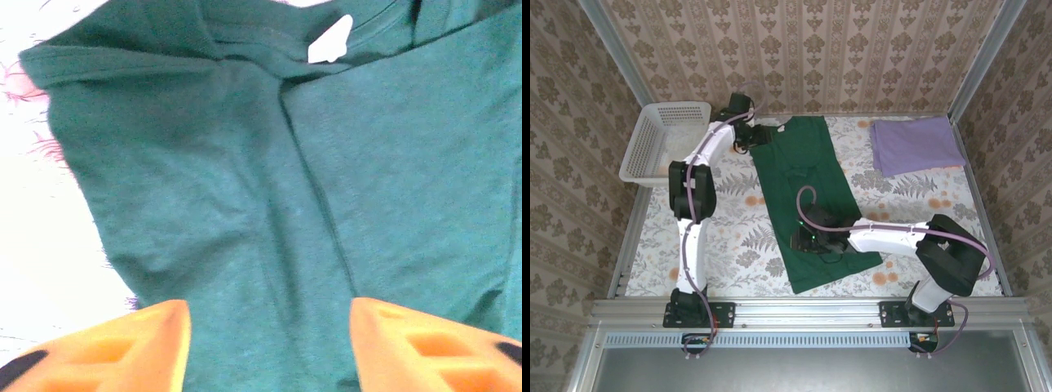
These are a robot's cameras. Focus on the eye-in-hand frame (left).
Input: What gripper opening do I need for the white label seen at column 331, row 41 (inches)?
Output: 0.7in
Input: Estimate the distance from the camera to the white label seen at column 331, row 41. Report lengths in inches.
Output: 7.2in
